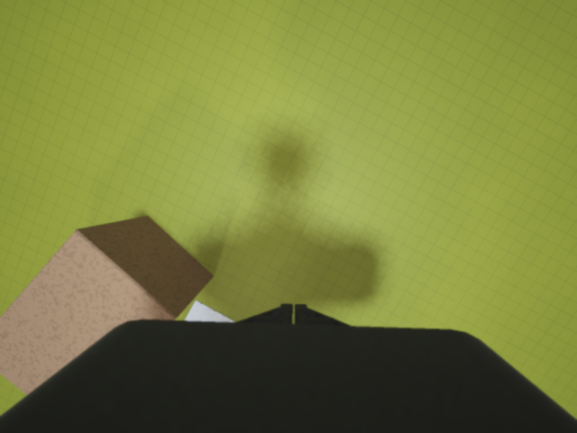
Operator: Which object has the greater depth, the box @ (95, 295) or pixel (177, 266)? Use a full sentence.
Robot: When the box @ (95, 295) and pixel (177, 266) are compared by camera distance, the farther is pixel (177, 266).
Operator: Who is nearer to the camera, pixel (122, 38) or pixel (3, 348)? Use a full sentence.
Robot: Between pixel (122, 38) and pixel (3, 348), the one that comes first in depth is pixel (3, 348).
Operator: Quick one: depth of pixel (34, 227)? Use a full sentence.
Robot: The distance between the lens and pixel (34, 227) is 174 mm.
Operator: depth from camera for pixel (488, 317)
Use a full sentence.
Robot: The distance between the lens and pixel (488, 317) is 176 mm.
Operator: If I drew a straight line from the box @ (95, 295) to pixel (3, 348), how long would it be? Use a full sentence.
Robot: The box @ (95, 295) and pixel (3, 348) are 59 mm apart.
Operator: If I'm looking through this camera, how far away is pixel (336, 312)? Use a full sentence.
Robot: Measured from the camera, pixel (336, 312) is 178 mm away.
